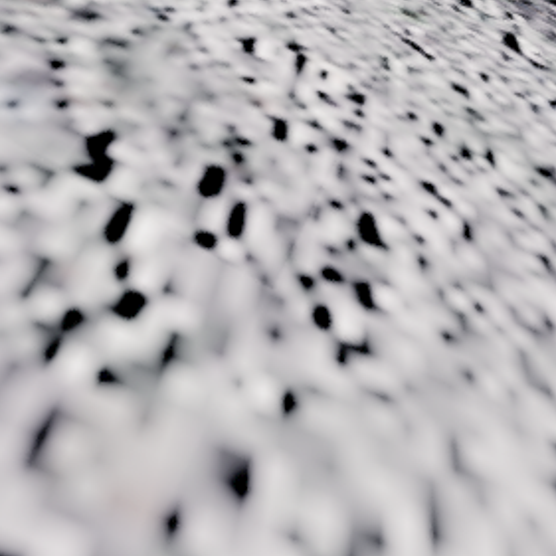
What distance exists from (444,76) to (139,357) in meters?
0.65

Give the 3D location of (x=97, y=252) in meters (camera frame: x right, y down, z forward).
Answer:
(-0.13, -0.02, 0.44)

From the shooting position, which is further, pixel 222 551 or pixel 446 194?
pixel 446 194

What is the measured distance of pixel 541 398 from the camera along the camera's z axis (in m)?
0.51

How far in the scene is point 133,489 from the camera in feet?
1.18

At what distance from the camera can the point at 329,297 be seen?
0.50 metres

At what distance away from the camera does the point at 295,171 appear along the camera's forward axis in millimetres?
593

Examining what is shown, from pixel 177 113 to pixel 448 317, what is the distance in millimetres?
302

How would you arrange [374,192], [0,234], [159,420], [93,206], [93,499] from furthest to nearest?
[374,192], [93,206], [0,234], [159,420], [93,499]

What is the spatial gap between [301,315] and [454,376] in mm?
117

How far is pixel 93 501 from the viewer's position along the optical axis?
1.14 feet

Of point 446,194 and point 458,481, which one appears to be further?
point 446,194

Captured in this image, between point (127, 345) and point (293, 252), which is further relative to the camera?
point (293, 252)

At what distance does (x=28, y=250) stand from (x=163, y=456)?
0.16 metres

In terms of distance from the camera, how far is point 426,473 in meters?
0.44

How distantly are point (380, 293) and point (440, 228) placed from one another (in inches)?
5.1

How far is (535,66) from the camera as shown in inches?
39.2

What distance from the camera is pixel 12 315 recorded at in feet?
1.27

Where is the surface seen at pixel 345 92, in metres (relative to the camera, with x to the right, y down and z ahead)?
(0.08, -0.22, 0.74)

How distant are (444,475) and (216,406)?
0.49 ft

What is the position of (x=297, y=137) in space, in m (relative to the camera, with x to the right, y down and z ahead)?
(0.02, -0.15, 0.63)

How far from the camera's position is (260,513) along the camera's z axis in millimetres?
380

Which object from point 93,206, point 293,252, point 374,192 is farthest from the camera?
point 374,192
